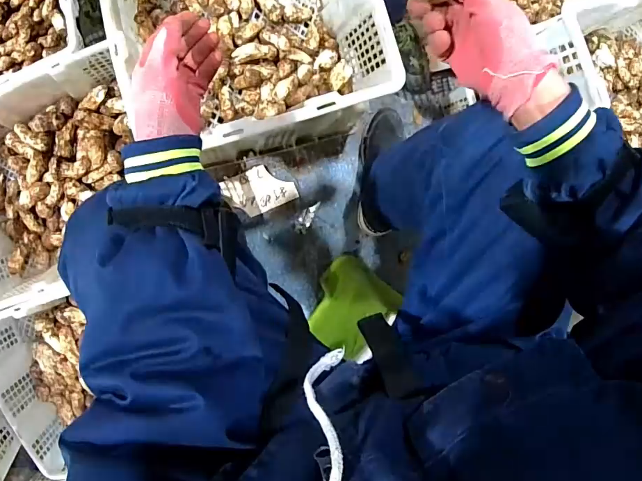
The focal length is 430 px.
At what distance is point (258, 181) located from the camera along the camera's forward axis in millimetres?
809

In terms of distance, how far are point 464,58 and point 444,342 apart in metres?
0.289

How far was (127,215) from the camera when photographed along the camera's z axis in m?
0.300

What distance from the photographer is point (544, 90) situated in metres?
0.272

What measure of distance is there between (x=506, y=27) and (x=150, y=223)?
0.994 feet

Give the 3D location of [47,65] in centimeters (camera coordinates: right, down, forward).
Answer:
(-45.8, -26.9, 55.6)

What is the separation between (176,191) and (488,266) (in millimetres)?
315

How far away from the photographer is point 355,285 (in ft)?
2.457

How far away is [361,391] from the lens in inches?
16.33

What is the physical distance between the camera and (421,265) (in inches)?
20.11

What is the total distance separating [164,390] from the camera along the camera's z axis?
263 millimetres

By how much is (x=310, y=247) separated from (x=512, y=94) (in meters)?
0.607

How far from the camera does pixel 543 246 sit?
35.6 centimetres

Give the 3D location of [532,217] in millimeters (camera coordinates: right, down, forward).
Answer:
(189, -16, 351)

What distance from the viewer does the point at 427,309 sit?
48.0 centimetres

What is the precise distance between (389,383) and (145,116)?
301 millimetres

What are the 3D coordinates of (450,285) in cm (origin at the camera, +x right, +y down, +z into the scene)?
(14.4, 5.3, 46.4)
